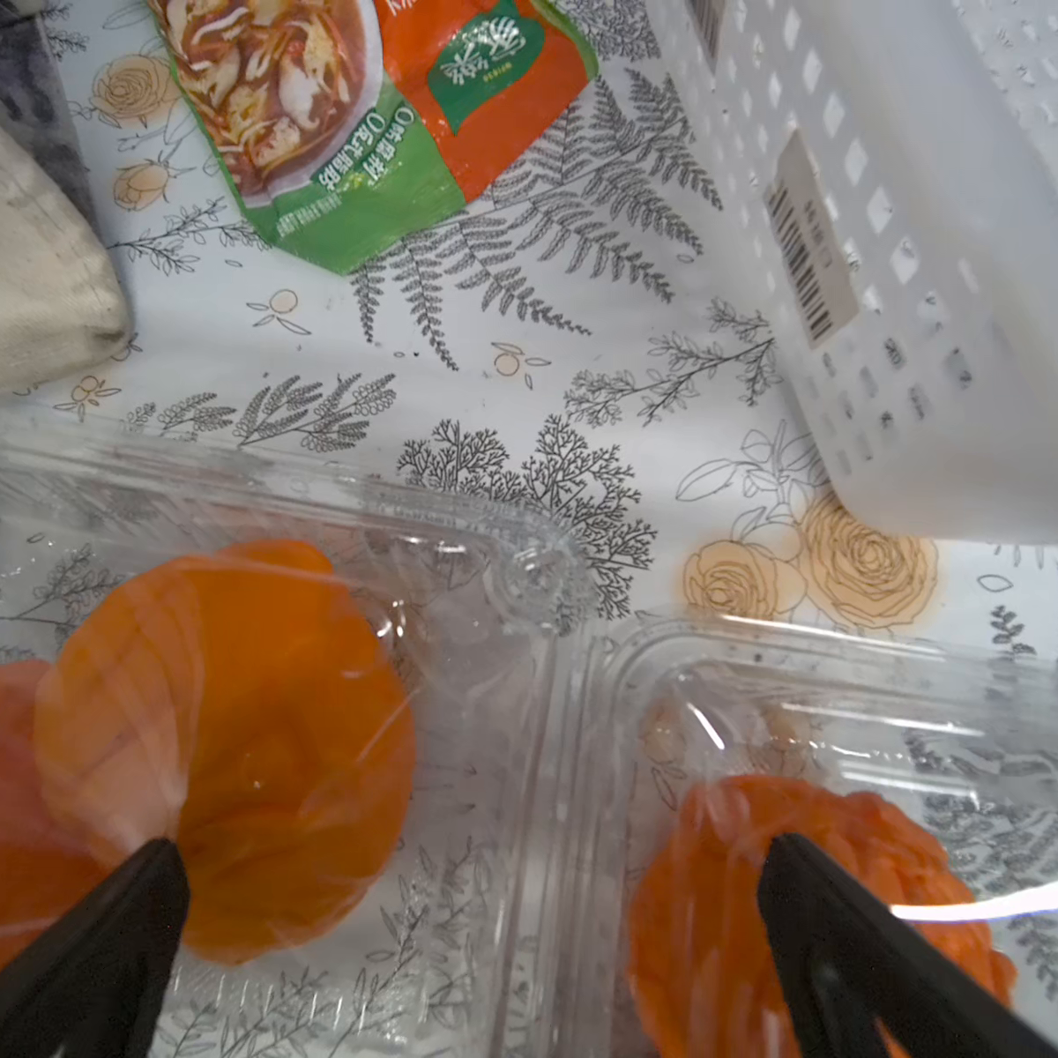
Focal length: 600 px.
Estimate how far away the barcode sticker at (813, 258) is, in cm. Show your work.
True size: about 4.0 cm
Edges: (780, 156), (837, 331)
Size in pixels = sqrt((837 - 780)^2 + (331 - 156)^2) = 184 px
Distance from the camera = focal length * true size / size in pixels = 600 * 4.0 / 184 = 13.0 cm
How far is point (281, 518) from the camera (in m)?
0.172
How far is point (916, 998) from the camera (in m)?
0.064
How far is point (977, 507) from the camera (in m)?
0.116
